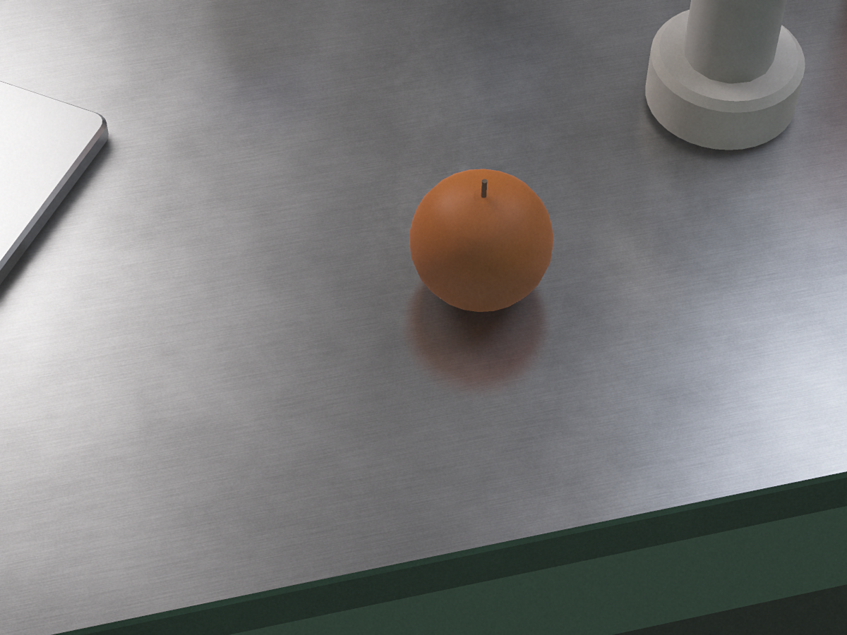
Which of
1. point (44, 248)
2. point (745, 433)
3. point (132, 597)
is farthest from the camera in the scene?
point (44, 248)

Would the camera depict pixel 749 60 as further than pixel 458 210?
Yes

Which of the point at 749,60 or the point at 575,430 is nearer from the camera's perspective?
the point at 575,430

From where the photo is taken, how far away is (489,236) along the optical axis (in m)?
0.85

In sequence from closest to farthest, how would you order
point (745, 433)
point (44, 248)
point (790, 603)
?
point (790, 603) → point (745, 433) → point (44, 248)

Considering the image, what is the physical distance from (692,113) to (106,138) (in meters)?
0.30

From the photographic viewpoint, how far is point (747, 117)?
93.5 cm

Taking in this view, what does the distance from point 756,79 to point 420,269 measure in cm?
20.8

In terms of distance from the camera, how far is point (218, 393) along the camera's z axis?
86.0 centimetres

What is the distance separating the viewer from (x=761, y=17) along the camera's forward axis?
0.91 meters

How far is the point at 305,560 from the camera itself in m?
0.81

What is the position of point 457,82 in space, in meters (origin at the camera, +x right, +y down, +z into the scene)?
(0.018, -0.124, 0.987)

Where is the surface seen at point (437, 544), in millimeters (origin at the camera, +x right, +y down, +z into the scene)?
(6, 98, 812)

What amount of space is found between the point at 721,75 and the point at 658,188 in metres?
0.07

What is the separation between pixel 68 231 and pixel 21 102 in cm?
8.3

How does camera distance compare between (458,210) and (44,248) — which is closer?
(458,210)

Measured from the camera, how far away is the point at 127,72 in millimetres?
989

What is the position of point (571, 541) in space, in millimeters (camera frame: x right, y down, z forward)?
(65, 99, 823)

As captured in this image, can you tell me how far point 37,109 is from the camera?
95.5 cm

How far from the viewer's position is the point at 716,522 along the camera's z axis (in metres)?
0.84

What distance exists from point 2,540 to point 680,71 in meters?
0.41

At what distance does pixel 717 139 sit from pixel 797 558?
536 millimetres

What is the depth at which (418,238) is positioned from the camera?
86.2cm
